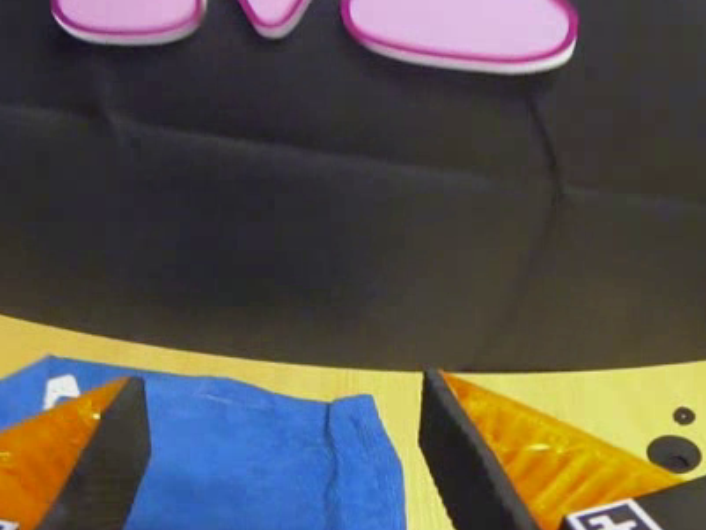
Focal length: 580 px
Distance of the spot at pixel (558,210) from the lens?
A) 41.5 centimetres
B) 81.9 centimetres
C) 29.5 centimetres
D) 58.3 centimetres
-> A
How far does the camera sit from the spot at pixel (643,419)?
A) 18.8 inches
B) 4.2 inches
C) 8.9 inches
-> A
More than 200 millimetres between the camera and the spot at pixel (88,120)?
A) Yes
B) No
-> A
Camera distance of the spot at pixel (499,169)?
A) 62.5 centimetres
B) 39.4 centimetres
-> B
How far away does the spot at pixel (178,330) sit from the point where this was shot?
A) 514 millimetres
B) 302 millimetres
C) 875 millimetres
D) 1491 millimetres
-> A
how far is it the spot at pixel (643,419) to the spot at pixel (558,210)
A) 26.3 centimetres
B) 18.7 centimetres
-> A
